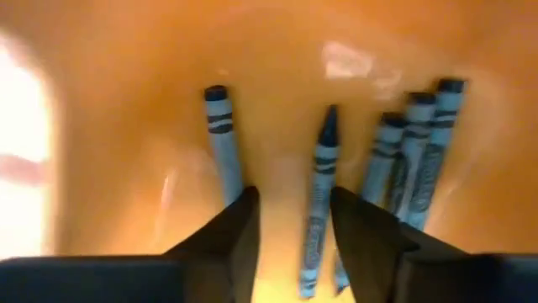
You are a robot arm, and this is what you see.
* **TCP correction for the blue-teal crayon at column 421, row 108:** right: 4 cm and up: 4 cm
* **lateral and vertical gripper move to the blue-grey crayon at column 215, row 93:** left: 3 cm and up: 4 cm
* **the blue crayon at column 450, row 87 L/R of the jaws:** right
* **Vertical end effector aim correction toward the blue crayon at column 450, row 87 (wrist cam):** up
